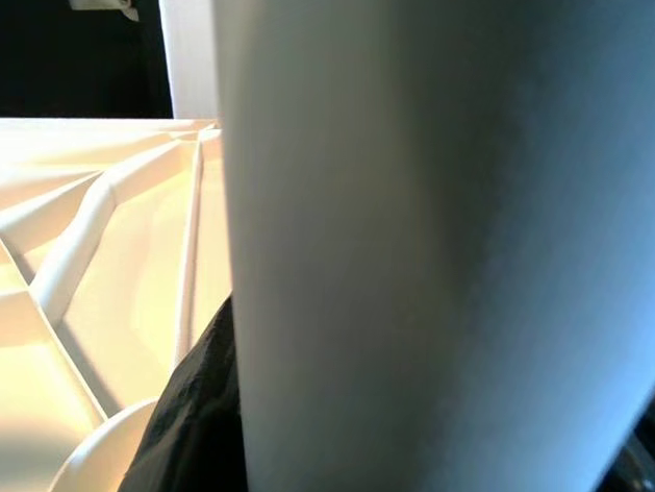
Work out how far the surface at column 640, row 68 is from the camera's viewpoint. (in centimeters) 4.4 centimeters.
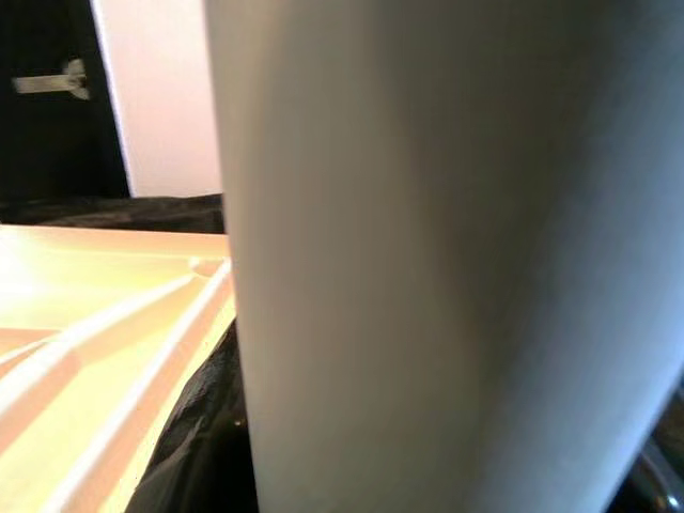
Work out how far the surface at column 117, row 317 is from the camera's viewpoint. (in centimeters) 31.9 centimeters.
